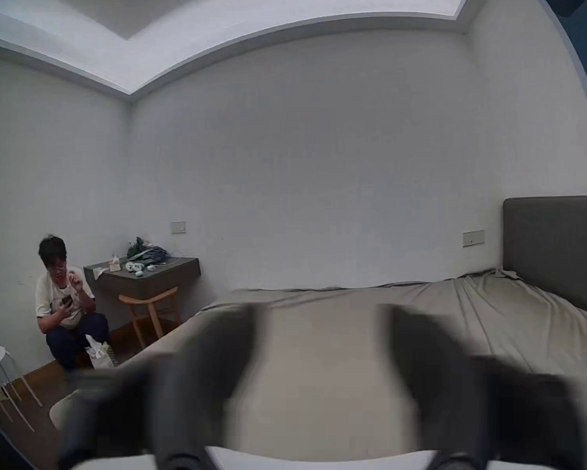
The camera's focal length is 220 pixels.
Prompt: Is the spot at column 207, row 224 nearer to the camera than the spot at column 320, row 90, or the other way round?
Response: spot at column 320, row 90

Prompt: how far away is the spot at column 518, row 149 from the camera in this shot
Report lengths in meters. A rough figure will do. Just the number.
Response: 0.8

Prompt: What distance separates the spot at column 199, row 261 from the camera in meters? A rough figure will do. Just the number.
Response: 1.7

Prompt: Taking the spot at column 340, row 336 as the closer one, how much farther is the spot at column 350, row 214 in meters? A rough figure will do. Just the number.
Response: 0.5

Prompt: If I'm looking through this camera, how far away is the spot at column 430, row 191 in meters? A rough figure will do. Just the number.
Response: 1.2

Prompt: Could you work out the distance between the spot at column 340, row 336 and the spot at column 518, row 149 in meters? A rough figure will do. Just the number.
Response: 1.5

